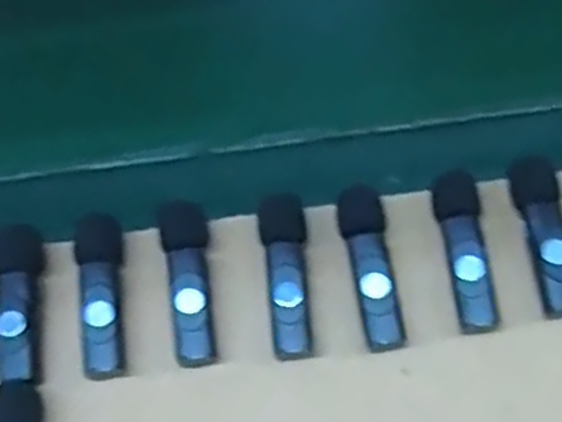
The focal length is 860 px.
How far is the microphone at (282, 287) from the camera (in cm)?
33.3
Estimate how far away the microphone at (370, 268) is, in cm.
33.2
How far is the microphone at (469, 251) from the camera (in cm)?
33.2
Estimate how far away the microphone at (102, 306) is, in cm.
33.2
